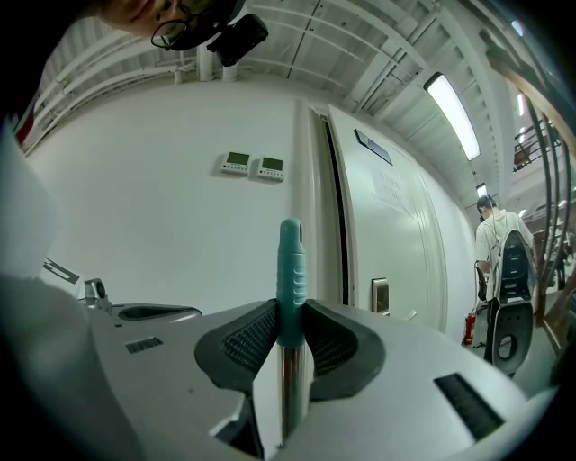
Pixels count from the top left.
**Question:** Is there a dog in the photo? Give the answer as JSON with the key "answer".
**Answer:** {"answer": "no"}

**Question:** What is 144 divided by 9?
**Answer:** 16

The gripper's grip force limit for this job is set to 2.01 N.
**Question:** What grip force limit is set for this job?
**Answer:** 2.01 N

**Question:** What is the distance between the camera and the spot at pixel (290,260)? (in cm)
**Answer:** Approximately 10.3cm

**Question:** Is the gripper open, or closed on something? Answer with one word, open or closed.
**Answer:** Closed

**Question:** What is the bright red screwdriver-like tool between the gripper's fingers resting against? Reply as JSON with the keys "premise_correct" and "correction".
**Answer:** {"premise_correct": false, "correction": "The tool between the fingers has a teal handle, not a bright red one."}

